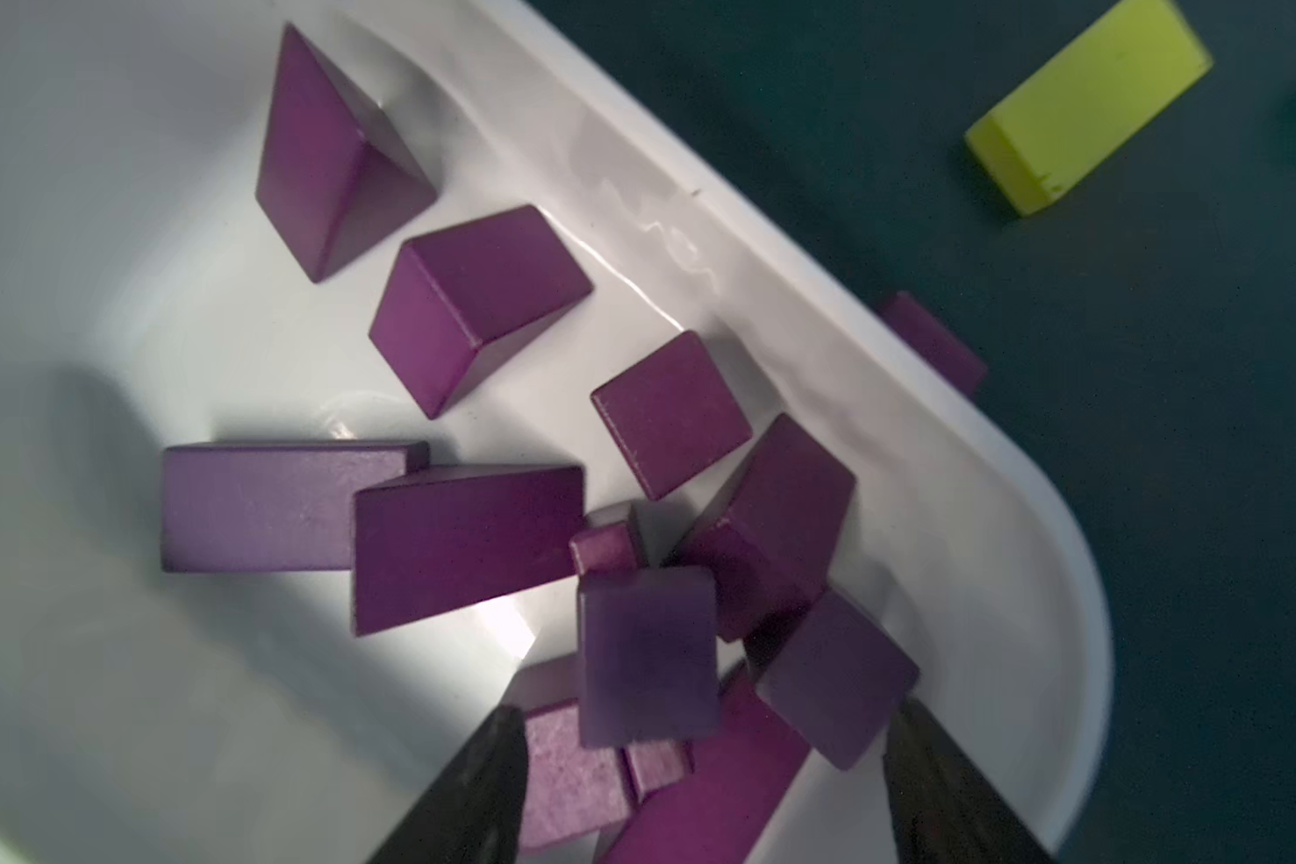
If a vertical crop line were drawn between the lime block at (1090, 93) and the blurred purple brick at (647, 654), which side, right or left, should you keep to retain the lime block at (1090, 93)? right
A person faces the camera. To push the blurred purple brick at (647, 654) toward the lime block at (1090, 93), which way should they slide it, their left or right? left
